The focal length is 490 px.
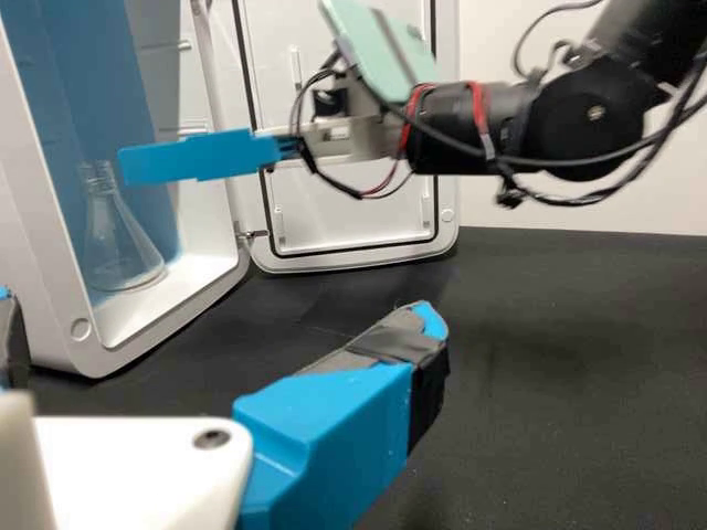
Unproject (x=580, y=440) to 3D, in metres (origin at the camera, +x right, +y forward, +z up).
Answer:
(0.151, 0.329, -0.114)

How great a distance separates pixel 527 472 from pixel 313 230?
398 mm

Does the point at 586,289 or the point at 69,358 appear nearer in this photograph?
the point at 69,358

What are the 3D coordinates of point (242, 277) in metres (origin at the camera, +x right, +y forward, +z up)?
(-0.142, 0.646, -0.014)

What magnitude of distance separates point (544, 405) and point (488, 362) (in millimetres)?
64

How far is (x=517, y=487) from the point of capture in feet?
0.98

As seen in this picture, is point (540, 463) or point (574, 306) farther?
point (574, 306)

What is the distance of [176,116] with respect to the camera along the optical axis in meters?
0.57

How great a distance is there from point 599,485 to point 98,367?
0.39 meters

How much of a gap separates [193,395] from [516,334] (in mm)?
290

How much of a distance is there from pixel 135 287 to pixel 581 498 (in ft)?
1.60

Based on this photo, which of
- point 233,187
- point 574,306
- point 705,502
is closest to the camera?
point 705,502

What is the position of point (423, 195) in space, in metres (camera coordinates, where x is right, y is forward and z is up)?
(0.092, 0.625, 0.090)

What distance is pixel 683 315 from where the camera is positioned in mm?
466

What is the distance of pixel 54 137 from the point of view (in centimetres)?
57.6

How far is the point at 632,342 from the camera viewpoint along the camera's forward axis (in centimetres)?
43.0

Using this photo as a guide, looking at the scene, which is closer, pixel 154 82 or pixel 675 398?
pixel 675 398

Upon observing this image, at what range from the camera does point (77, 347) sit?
0.42m

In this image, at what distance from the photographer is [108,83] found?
57.1 centimetres

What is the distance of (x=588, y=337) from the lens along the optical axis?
17.51 inches

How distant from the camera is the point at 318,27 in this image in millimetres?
541

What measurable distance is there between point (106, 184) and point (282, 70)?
23.5 cm

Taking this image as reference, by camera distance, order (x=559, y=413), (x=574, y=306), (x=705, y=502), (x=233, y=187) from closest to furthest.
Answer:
(x=705, y=502), (x=559, y=413), (x=574, y=306), (x=233, y=187)
